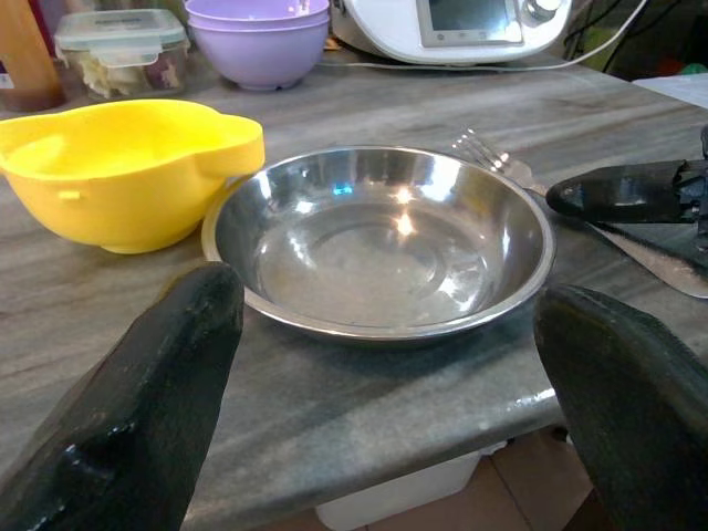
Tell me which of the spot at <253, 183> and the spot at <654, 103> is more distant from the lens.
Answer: the spot at <654, 103>
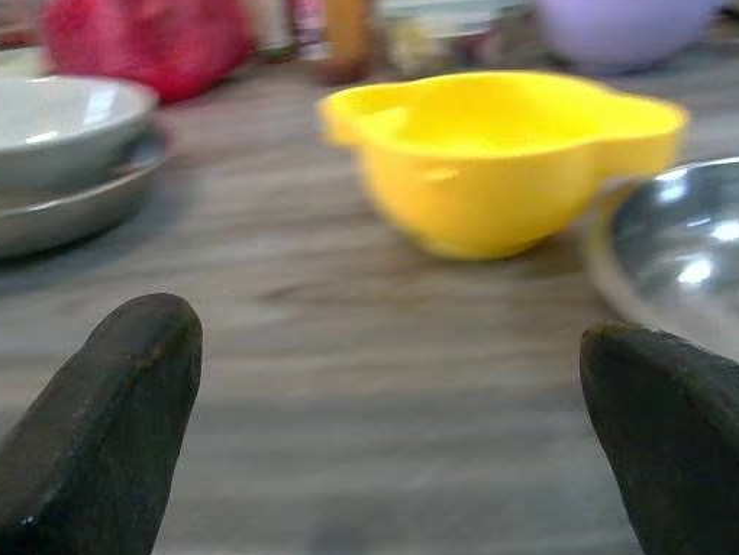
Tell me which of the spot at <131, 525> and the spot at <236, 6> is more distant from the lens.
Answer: the spot at <236, 6>
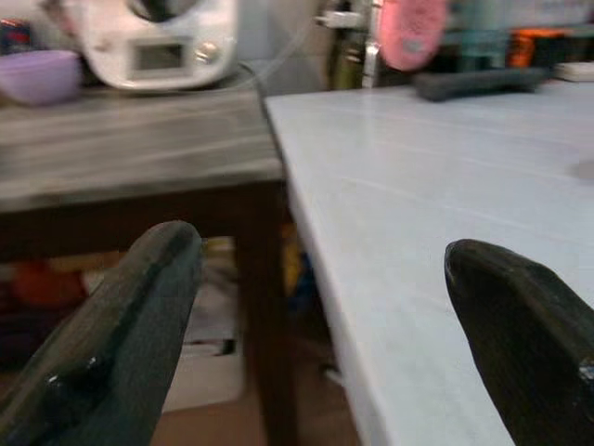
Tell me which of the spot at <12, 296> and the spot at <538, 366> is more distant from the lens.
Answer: the spot at <12, 296>
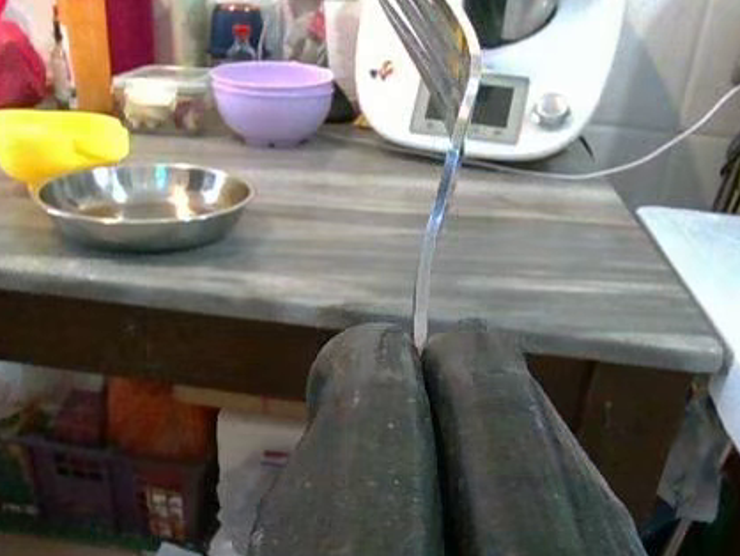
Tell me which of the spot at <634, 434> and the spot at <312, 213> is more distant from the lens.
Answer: the spot at <312, 213>
